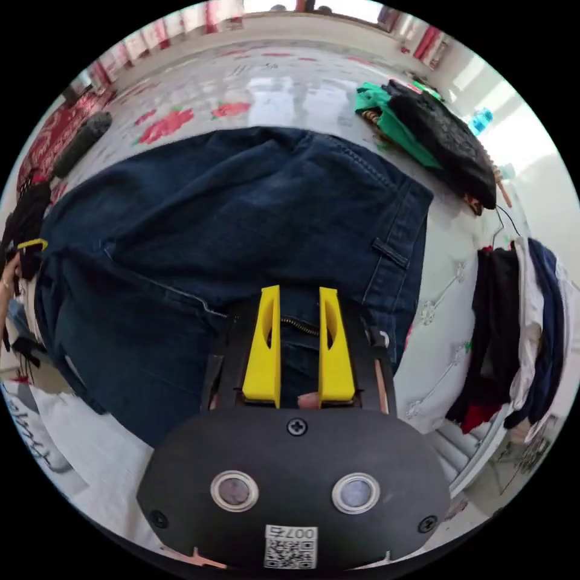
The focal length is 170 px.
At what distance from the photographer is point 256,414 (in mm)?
48

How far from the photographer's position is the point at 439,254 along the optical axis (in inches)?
7.55

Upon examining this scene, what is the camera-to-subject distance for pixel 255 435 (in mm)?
42

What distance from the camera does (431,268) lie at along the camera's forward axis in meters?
0.190
